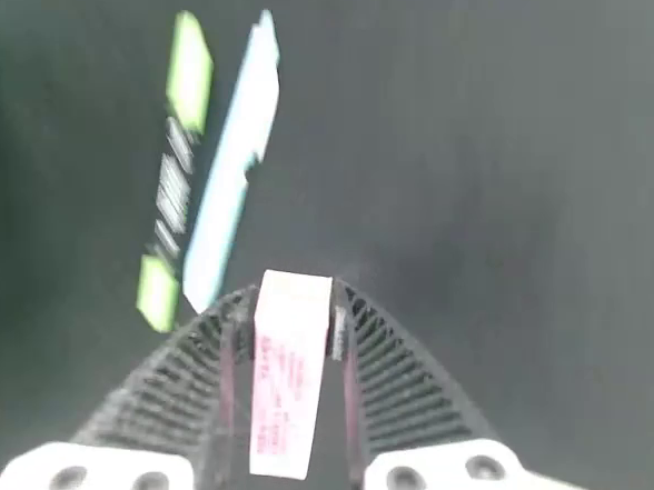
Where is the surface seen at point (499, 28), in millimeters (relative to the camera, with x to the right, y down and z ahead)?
(110, -138, 322)

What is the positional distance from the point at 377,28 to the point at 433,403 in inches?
10.27

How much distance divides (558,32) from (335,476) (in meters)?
0.31

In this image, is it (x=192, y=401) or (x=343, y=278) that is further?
(x=343, y=278)

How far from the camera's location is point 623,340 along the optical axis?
33.3 cm

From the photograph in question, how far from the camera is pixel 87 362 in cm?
24.6

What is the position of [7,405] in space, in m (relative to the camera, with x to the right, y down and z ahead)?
(-0.149, 0.075, 0.235)

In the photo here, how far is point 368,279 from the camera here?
0.949ft

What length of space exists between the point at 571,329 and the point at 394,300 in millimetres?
121

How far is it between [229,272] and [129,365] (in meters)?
0.07

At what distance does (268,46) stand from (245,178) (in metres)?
0.08

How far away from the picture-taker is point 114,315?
25.1 centimetres

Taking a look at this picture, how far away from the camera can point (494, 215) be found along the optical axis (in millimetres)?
314

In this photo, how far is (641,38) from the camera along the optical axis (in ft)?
1.16

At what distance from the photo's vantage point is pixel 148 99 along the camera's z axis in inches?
10.32

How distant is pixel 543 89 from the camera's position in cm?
32.9

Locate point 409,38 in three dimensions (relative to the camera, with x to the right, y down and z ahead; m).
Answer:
(0.050, -0.125, 0.305)

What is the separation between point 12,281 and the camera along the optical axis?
0.24 meters

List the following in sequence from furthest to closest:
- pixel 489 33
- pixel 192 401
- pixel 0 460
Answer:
pixel 489 33
pixel 0 460
pixel 192 401

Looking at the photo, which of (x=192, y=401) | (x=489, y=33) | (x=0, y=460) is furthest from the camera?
(x=489, y=33)

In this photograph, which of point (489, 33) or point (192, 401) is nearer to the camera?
point (192, 401)

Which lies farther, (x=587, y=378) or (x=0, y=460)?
(x=587, y=378)

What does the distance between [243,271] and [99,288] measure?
7.1cm
